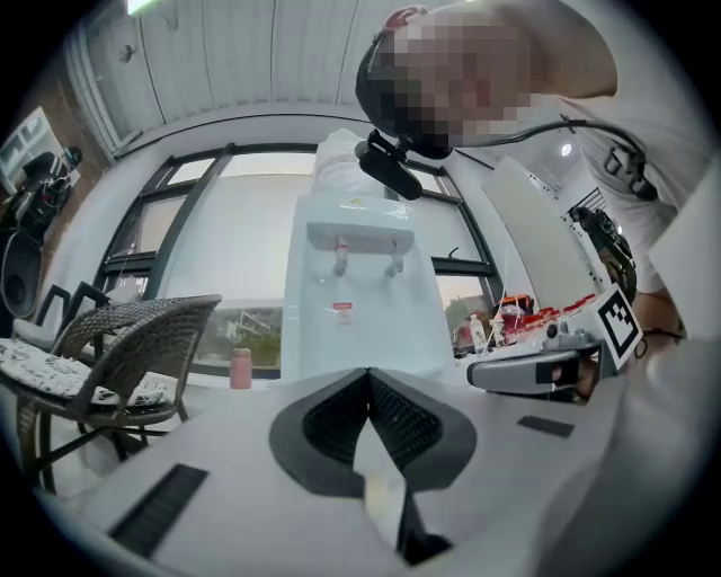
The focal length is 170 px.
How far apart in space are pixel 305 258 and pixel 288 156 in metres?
1.923

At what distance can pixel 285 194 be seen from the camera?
122.3 cm

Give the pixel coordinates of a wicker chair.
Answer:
[124, 337]

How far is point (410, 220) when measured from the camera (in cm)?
39.6

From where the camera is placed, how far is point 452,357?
0.290 m

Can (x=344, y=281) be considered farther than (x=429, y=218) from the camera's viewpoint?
No

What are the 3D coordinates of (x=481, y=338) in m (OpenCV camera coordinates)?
(0.599, 0.265, 0.749)

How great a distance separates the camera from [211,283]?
846mm

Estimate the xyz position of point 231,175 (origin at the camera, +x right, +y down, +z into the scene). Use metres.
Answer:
(-1.288, -1.087, 1.227)

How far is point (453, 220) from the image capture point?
151.6cm

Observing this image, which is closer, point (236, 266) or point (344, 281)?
point (344, 281)

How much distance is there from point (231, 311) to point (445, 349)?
105.0 centimetres

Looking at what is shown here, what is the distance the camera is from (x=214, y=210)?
40.81 inches

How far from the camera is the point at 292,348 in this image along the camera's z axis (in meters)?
0.234

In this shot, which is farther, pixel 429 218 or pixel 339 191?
pixel 429 218

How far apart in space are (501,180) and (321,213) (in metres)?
1.773

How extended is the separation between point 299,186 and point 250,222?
52.8 cm

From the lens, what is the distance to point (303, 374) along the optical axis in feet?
0.751
